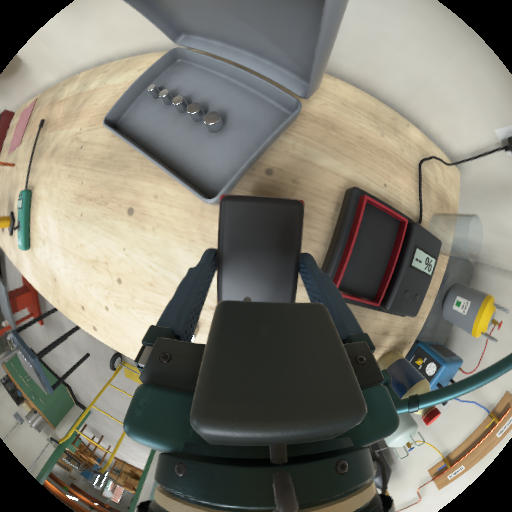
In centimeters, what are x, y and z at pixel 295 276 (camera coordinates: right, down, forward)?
(3.4, 1.7, 15.8)

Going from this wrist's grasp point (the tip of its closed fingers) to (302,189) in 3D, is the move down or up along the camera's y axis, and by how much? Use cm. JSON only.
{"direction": "up", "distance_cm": 9.6}

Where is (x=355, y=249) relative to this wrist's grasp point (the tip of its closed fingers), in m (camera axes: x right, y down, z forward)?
(0.130, -0.011, 0.060)

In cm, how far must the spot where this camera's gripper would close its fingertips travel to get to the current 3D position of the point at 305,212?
12.6

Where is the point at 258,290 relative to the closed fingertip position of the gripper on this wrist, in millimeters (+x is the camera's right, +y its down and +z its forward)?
(0, 27, -10)

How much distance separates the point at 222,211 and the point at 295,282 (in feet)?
0.280

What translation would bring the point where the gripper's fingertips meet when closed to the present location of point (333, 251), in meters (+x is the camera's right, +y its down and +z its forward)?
(0.099, -0.008, 0.065)

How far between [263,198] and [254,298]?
0.276 ft

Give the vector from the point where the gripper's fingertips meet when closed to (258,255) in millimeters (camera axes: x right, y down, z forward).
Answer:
(0, -3, -15)

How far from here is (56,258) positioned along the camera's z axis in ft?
0.853

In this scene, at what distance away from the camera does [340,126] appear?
9.04 inches

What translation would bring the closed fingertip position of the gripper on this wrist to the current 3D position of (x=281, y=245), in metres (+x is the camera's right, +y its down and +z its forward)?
(0.018, -0.011, -0.016)

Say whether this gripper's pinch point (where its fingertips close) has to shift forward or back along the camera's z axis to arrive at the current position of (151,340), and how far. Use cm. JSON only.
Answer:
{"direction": "back", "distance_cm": 10.4}

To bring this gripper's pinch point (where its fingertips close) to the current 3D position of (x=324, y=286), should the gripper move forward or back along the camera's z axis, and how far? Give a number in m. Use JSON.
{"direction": "back", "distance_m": 0.054}

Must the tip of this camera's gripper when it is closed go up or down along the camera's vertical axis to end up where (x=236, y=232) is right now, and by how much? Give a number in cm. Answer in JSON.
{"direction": "up", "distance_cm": 2.1}

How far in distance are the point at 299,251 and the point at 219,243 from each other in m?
0.067

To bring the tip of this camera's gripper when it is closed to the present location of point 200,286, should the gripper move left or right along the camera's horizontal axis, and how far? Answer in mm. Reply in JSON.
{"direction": "left", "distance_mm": 36}

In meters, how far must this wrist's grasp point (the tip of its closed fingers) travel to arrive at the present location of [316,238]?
0.128

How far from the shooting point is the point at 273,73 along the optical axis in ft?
0.558

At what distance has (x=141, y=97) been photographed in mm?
207
